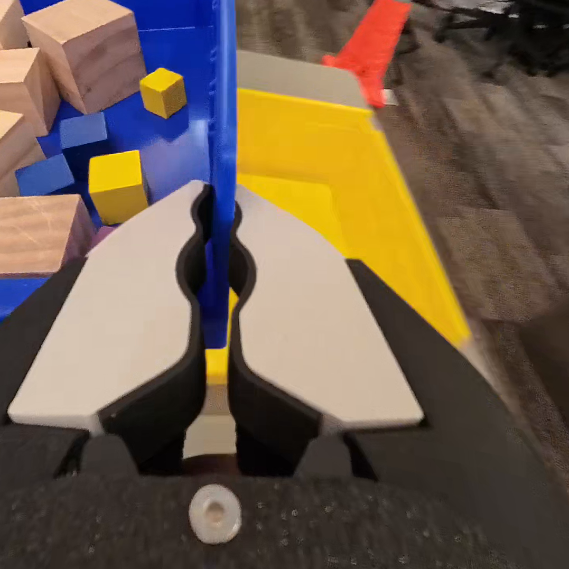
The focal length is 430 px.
Query: Which is the far one, the surface at (180, 22) or the surface at (121, 202)?
Result: surface at (180, 22)
Query: Work out how far the surface at (141, 28) is from the surface at (121, 202). [cm]
Result: 19.4
Query: The surface at (141, 28) and the surface at (87, 375): which of them is farther from the lens?
Result: surface at (141, 28)
Query: Less than 4.1cm from the camera: is that where the surface at (233, 243) is?
Result: no
